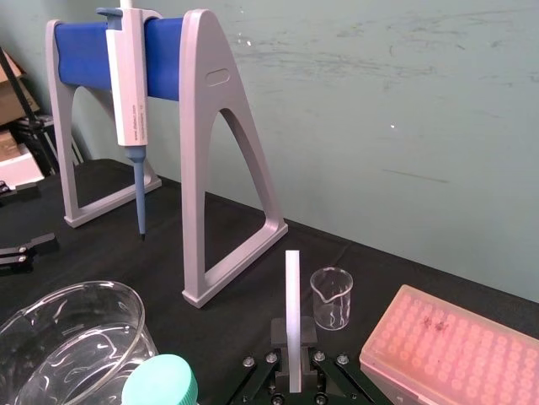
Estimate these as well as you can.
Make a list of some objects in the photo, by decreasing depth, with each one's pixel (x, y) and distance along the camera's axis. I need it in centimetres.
1. cardboard box: [11, 110], 141.2 cm
2. cardboard box: [8, 148], 137.6 cm
3. small glass beaker: [331, 286], 32.6 cm
4. black metal part: [19, 259], 28.6 cm
5. tube with turquoise cap: [125, 31], 28.5 cm
6. gray and blue pipette stand: [189, 60], 26.8 cm
7. pink pipette tip box: [425, 348], 24.3 cm
8. small glass beaker: [81, 342], 23.9 cm
9. tube with turquoise cap: [167, 379], 16.3 cm

